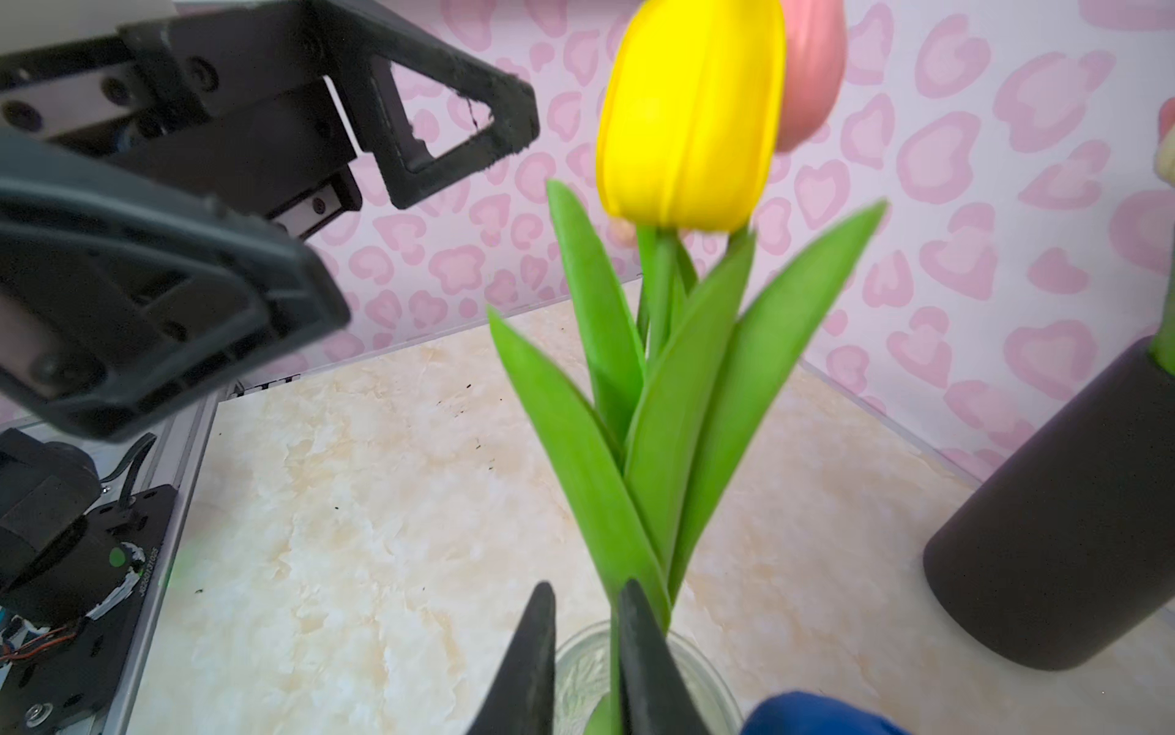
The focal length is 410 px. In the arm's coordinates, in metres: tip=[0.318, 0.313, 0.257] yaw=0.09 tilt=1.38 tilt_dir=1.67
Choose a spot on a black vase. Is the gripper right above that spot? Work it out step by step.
Black vase: at (1050, 560)
Spot straight below the gripper: below the picture
Offset right in the picture: about 0.282 m
Offset up in the picture: about 0.085 m
Picture right, in the arm's axes = (cos(yaw), sin(yaw)) = (cos(0.09), sin(0.09)) = (0.996, 0.090)
Picture up, in the arm's axes = (-sin(yaw), cos(yaw)) = (-0.090, 0.996)
Move = offset right * picture right + offset up * picture up = 0.282 * (0.996, 0.090) + 0.085 * (-0.090, 0.996) = (0.273, 0.110) m
Goal = tip + move = (0.318, 0.313) + (0.273, 0.110) = (0.591, 0.423) m
Distance to move = sqrt(0.273^2 + 0.110^2) = 0.294 m
Lined up (within 0.02 m)? 0.294 >= 0.02, so no
